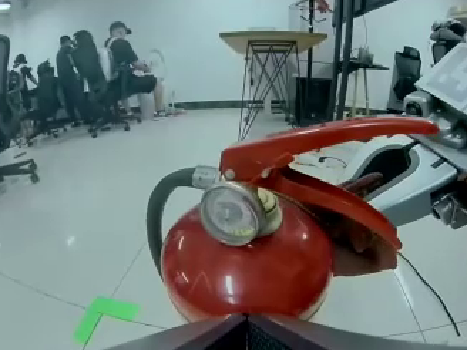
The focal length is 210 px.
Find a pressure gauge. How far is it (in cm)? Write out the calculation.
Pixel: (231, 207)
Edge pixels: (201, 213), (264, 213)
Apparent span = 264 − 201 = 63 px
True span ≈ 3.4 cm
Distance = focal length × true span / apparent span = 210 × 3.4 / 63 = 11.3 cm
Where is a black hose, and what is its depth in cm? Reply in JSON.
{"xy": [181, 178], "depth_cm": 14.4}
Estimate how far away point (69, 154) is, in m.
1.654
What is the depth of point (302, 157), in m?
1.342
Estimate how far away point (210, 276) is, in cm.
11.8
